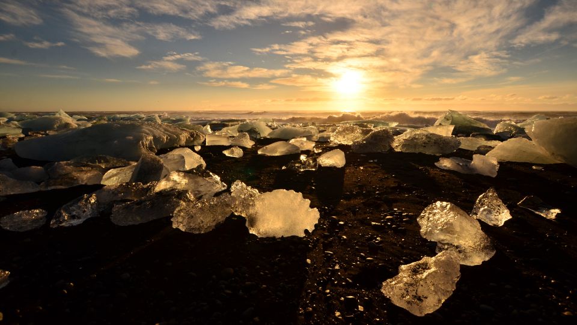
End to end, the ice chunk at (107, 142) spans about 2.25 metres.
